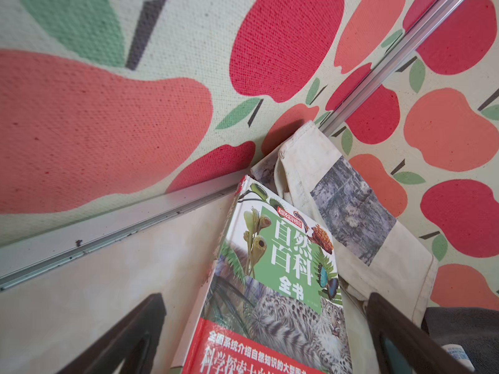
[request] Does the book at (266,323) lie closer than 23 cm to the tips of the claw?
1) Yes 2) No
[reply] 1
